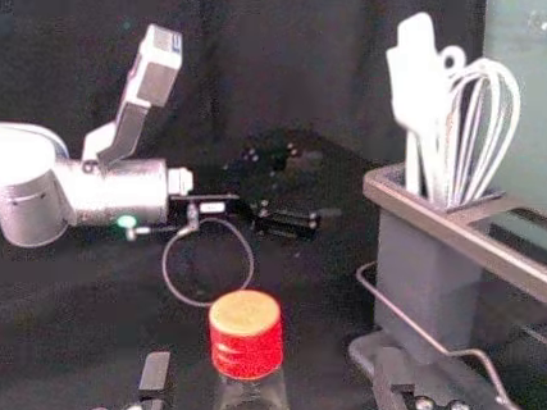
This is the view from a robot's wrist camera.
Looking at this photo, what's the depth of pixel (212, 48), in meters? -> 0.804 m
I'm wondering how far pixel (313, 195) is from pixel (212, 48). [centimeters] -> 30.9 cm
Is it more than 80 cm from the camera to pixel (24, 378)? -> nope
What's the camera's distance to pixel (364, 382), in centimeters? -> 40.1 cm
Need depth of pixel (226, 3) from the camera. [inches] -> 30.8 in
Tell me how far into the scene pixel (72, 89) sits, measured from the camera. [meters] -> 0.755 m
